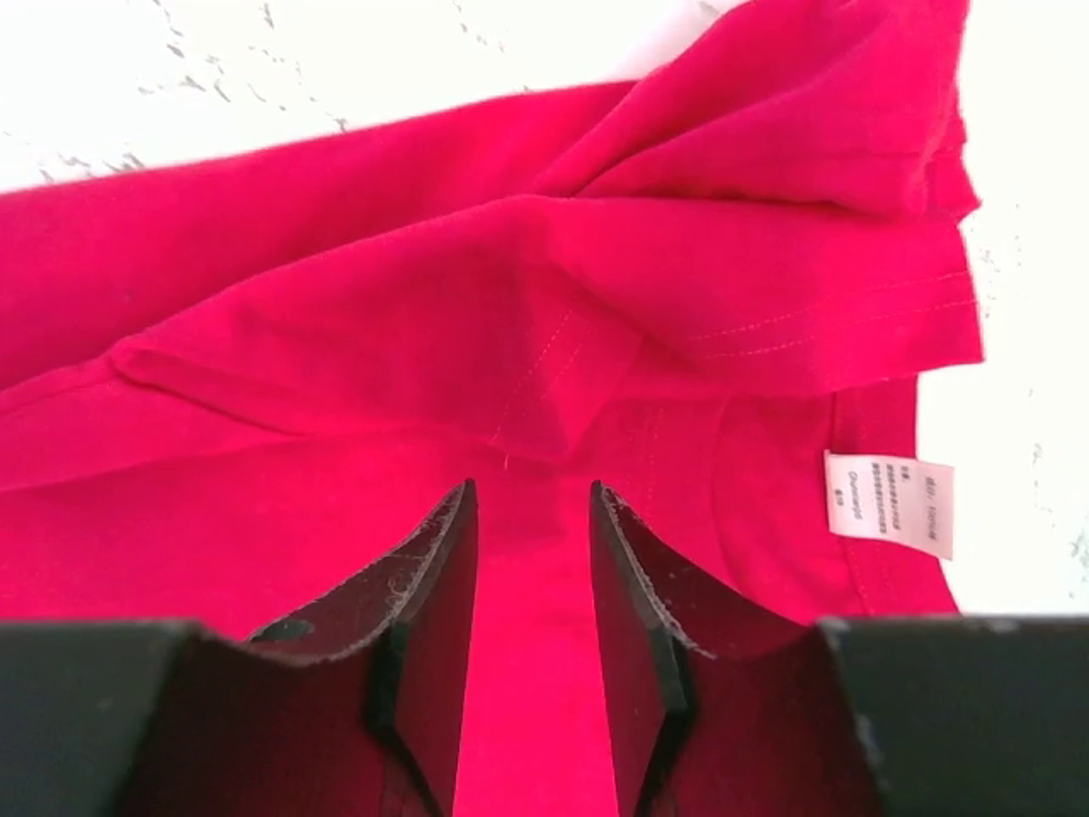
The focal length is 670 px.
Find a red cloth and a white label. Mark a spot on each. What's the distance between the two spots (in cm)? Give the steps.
Red cloth: pixel (683, 281), depth ≈ 16.2 cm
White label: pixel (882, 497), depth ≈ 18.3 cm
Gap across the image ≈ 8.2 cm
Depth gap = 18.3 − 16.2 = 2.1 cm
Distance = √(gap across the image² + depth gap²) = √(8.2² + 2.1²) = 8.5 cm
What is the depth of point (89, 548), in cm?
17.2
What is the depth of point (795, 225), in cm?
16.0
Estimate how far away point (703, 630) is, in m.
0.07
